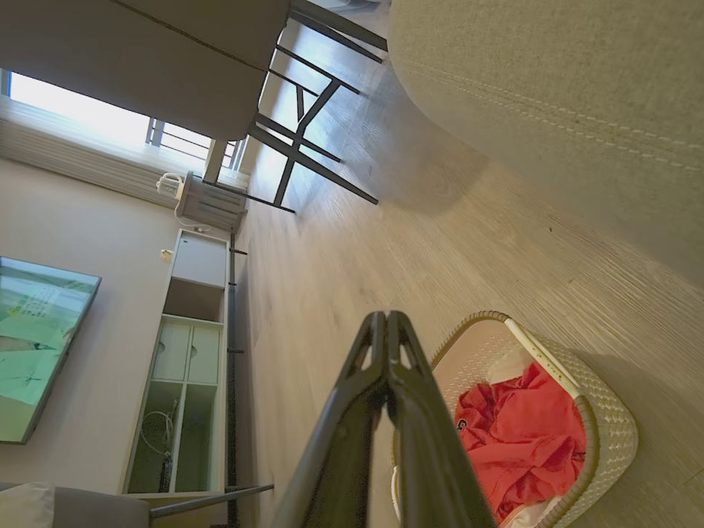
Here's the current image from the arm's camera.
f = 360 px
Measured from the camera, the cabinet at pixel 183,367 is 184cm away.
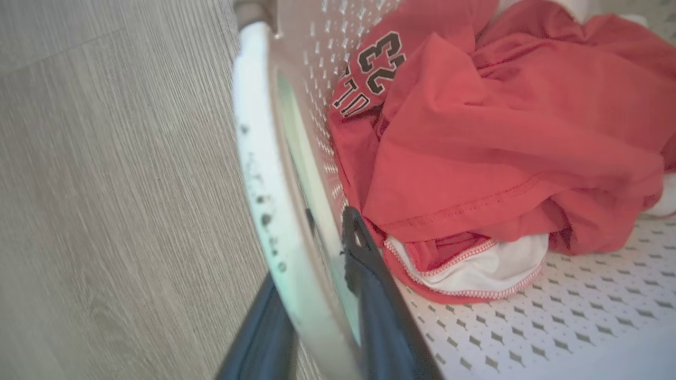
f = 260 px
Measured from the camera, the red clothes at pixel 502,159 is 14cm away.
